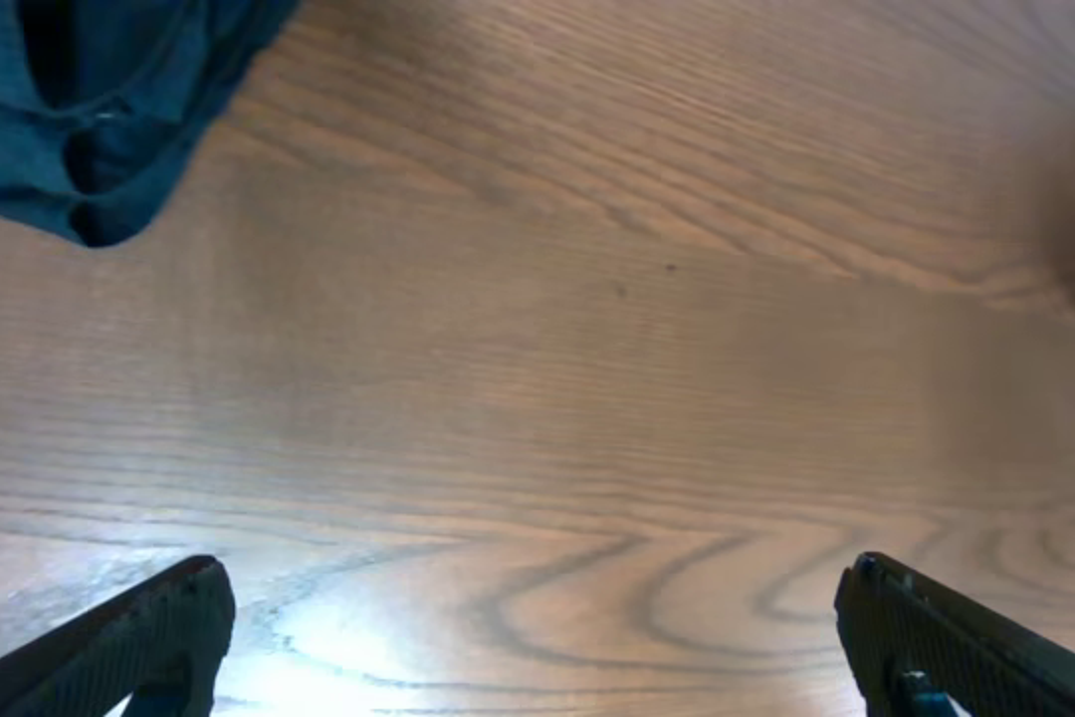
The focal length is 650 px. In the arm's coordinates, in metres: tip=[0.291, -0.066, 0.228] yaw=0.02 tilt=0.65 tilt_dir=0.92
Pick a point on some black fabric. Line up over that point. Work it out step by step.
Black fabric: at (62, 92)
Spot straight below the gripper: (324, 443)
Gap right in the picture ≈ -0.096 m
Gap up in the picture ≈ 0.124 m
Picture right, in the arm's axes = (cos(yaw), sin(yaw)) = (cos(0.02), sin(0.02)) = (1.000, 0.020)
Picture up, in the arm's axes = (-sin(yaw), cos(yaw)) = (-0.020, 1.000)
Move = gap right · picture right + gap up · picture up = -0.096 · (1.000, 0.020) + 0.124 · (-0.020, 1.000) = (-0.098, 0.122) m
Target = tip + move = (0.291, -0.066) + (-0.098, 0.122) = (0.193, 0.056) m
Distance to move = √((-0.098)² + 0.122²) = 0.156 m
Lined up to begin with (within 0.02 m)? 0.156 ≥ 0.02, so no
